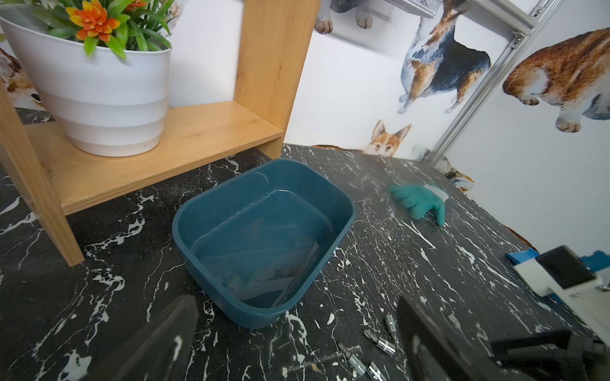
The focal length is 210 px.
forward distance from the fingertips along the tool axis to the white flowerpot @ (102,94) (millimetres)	150
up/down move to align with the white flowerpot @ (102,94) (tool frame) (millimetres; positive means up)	70
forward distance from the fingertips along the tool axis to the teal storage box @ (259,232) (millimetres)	196
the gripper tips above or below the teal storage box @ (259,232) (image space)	below
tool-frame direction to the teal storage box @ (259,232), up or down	down
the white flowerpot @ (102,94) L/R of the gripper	left
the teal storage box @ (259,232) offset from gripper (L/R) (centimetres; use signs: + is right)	-5.9
